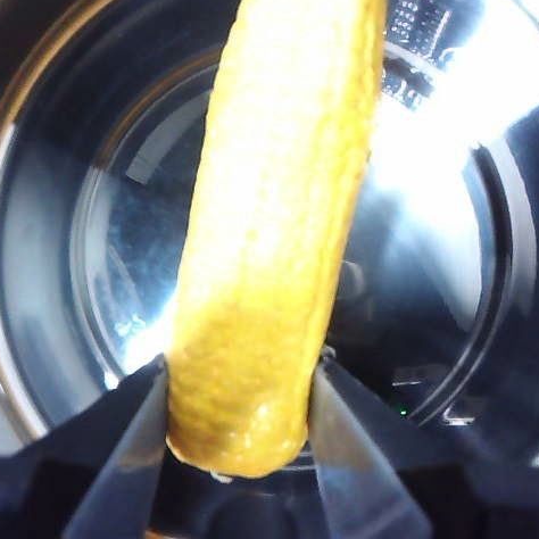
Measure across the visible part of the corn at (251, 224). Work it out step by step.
Real span ~ 3.5 cm
Endpoints: (190, 214), (345, 241)
Span in the image = sqrt((345 - 190)**2 + (241 - 214)**2) = 157 px
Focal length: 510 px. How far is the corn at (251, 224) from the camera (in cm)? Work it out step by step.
Distance from the camera = focal length * real span / span in the image = 510 * 3.5 / 157 = 11.4 cm
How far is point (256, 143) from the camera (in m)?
0.107
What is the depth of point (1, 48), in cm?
13.3
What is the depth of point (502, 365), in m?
0.156
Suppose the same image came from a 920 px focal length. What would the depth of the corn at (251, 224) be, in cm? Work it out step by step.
Distance from the camera = focal length * real span / span in the image = 920 * 3.5 / 157 = 20.5 cm
